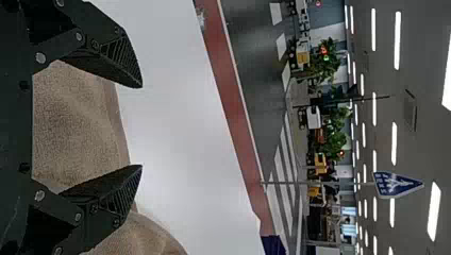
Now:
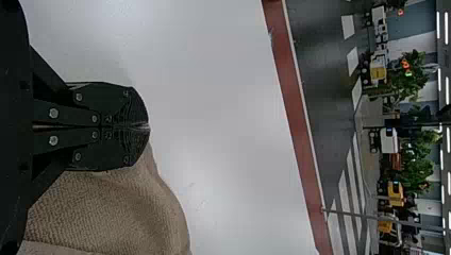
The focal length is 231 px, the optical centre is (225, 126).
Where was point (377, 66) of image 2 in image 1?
[301, 51]
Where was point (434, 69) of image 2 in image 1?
[345, 55]
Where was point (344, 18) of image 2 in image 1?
[272, 5]
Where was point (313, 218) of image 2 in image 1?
[252, 193]
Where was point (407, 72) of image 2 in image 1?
[325, 57]
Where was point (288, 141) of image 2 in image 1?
[216, 101]
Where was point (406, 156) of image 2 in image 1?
[327, 131]
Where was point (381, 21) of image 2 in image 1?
[303, 11]
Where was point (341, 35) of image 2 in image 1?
[270, 21]
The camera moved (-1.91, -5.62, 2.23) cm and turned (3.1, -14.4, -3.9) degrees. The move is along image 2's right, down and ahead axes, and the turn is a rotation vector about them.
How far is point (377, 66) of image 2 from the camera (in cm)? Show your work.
Same point in image 1: (301, 51)
Lens distortion: small
Corrected for the turn = (301, 51) rotated by (-3.1, 14.4, 3.9) degrees = (376, 64)
Parallax in y = 64 − 66 = -2 px, too small to triangulate
Depth ≈ 729.8 cm
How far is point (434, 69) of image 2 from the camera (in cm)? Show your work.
Same point in image 1: (345, 55)
Lens distortion: small
Corrected for the turn = (345, 55) rotated by (-3.1, 14.4, 3.9) degrees = (434, 68)
Parallax in y = 68 − 69 = -1 px, too small to triangulate
Depth ≈ 950.7 cm
